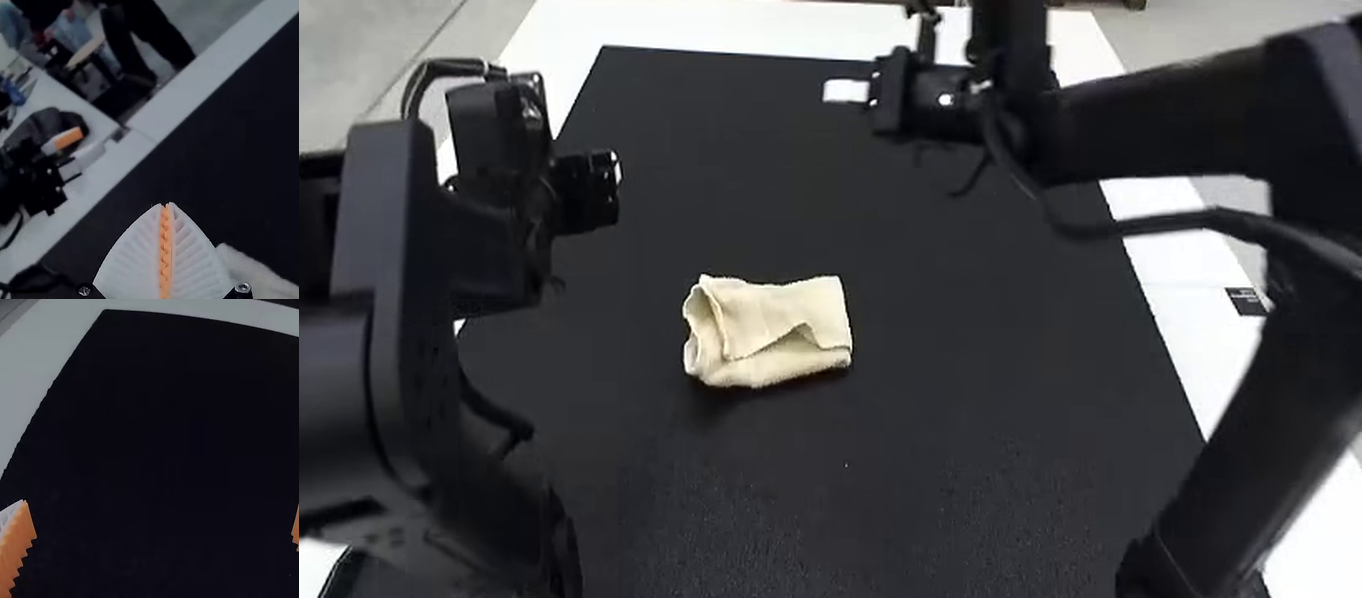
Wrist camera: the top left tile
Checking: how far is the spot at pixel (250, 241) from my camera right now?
40.2 cm

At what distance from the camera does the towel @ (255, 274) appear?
33.2 cm

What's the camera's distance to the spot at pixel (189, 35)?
320.2 cm

